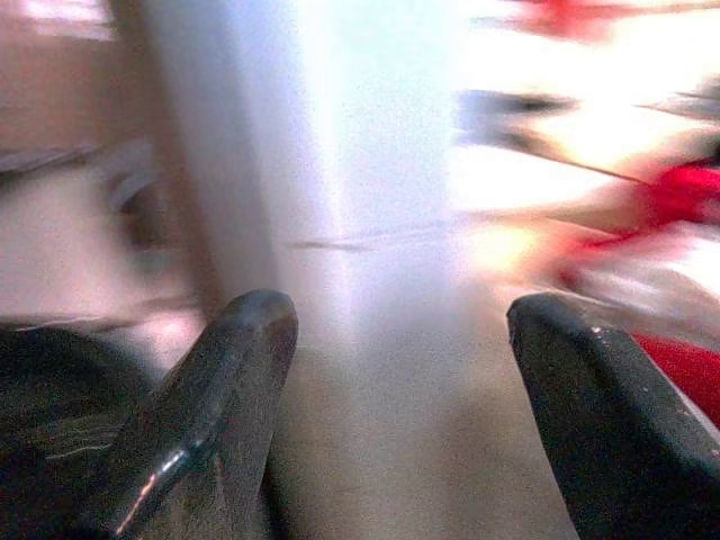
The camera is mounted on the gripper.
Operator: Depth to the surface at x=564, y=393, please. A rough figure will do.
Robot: About 3 in.
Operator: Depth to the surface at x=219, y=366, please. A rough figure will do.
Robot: About 3 in.
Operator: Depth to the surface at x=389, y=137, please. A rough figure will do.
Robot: About 12 in.
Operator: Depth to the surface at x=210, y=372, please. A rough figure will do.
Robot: About 3 in.
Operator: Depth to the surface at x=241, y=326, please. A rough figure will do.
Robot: About 3 in.
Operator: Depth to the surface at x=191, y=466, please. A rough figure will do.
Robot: About 2 in.
